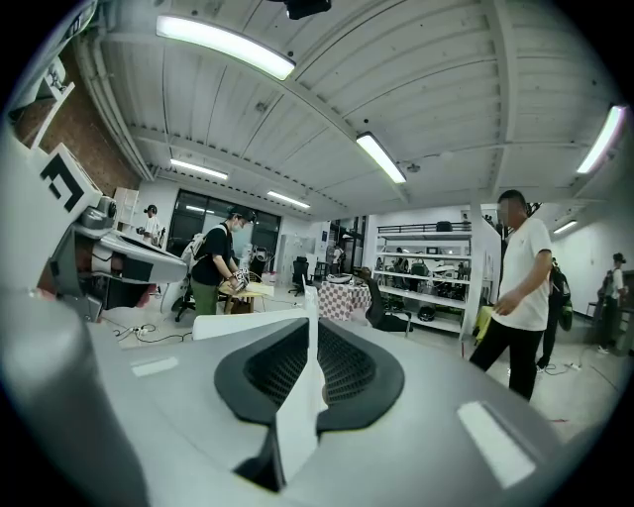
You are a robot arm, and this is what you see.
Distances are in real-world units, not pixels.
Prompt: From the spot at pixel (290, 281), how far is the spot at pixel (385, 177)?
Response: approx 419cm

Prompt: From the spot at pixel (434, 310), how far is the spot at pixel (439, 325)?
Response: approx 39cm

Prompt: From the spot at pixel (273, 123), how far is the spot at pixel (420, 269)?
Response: approx 362cm

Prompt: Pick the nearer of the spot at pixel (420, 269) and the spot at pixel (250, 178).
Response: The spot at pixel (420, 269), it seems.

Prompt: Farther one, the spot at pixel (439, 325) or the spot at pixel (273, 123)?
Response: The spot at pixel (439, 325) is more distant.

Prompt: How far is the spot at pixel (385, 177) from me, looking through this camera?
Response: That's 251cm.

